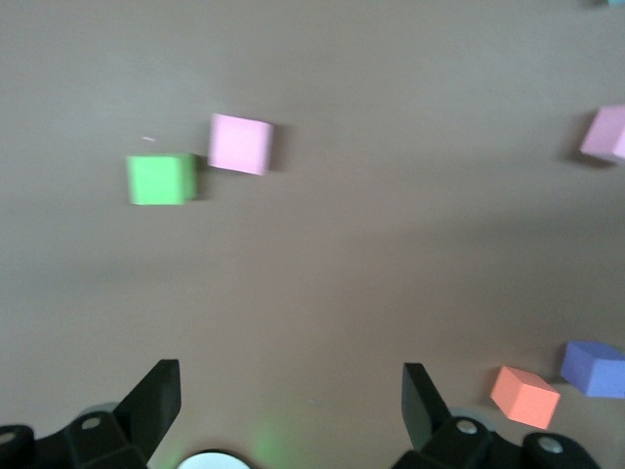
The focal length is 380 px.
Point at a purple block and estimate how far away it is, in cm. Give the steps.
Position in the image: (593, 366)
Opposite edges: (592, 396), (595, 342)
Apparent size = √((595 − 592)² + (396 − 342)²) = 54 px
True size ≈ 8.6 cm
Distance from the camera = focal length × true size ÷ apparent size = 380 × 8.6 ÷ 54 = 60.5 cm
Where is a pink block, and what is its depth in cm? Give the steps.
Position in the image: (239, 141)
Opposite edges: (211, 139), (268, 149)
Apparent size = √((268 − 211)² + (149 − 139)²) = 58 px
True size ≈ 7.1 cm
Distance from the camera = focal length × true size ÷ apparent size = 380 × 7.1 ÷ 58 = 46.5 cm
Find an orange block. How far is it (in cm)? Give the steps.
Position in the image: (528, 401)
Opposite edges: (515, 420), (533, 373)
Apparent size = √((533 − 515)² + (420 − 373)²) = 50 px
True size ≈ 8.0 cm
Distance from the camera = focal length × true size ÷ apparent size = 380 × 8.0 ÷ 50 = 60.8 cm
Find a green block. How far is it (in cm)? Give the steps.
Position in the image: (161, 180)
Opposite edges: (129, 179), (195, 179)
Apparent size = 195 − 129 = 66 px
True size ≈ 8.3 cm
Distance from the camera = focal length × true size ÷ apparent size = 380 × 8.3 ÷ 66 = 47.8 cm
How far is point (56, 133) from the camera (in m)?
0.512
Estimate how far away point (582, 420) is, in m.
0.642
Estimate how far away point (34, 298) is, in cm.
57.9
